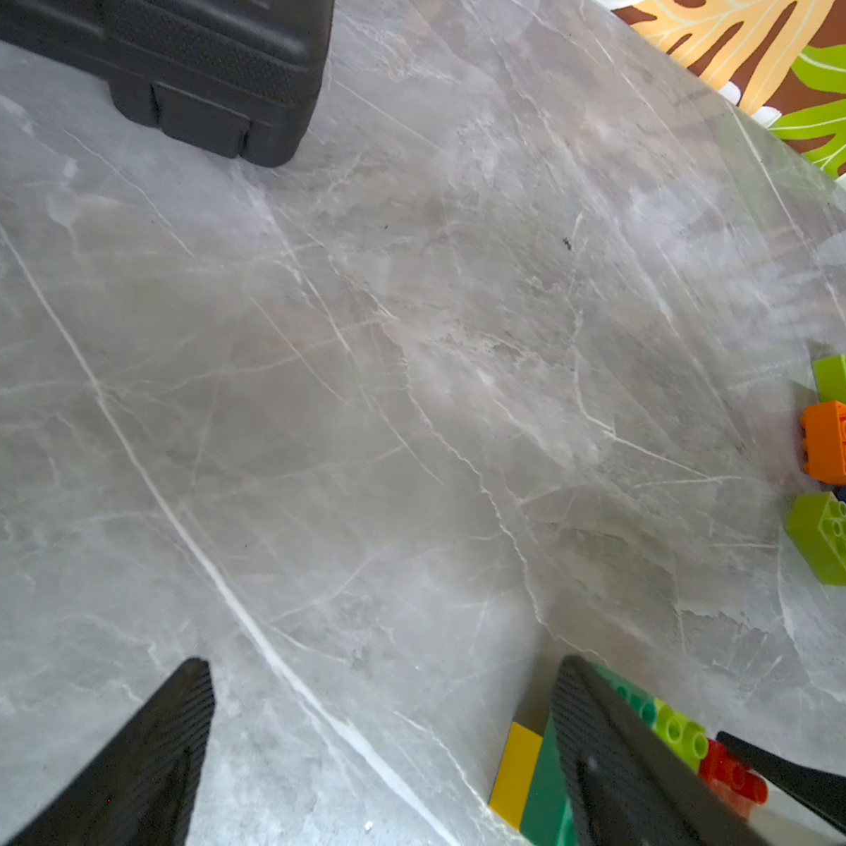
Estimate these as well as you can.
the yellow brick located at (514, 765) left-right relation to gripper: right
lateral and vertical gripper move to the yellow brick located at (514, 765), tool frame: 54 mm to the right, 121 mm down
